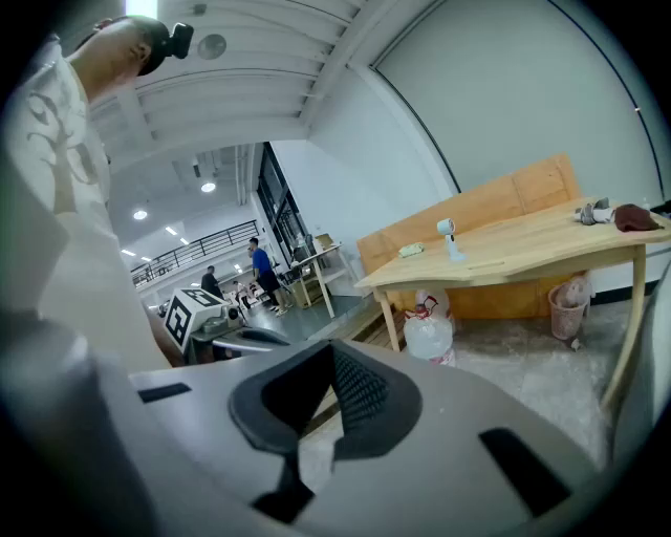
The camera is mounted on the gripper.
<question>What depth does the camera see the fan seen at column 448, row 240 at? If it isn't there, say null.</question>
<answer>0.59 meters</answer>
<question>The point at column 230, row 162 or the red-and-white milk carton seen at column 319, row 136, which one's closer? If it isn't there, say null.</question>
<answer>null</answer>
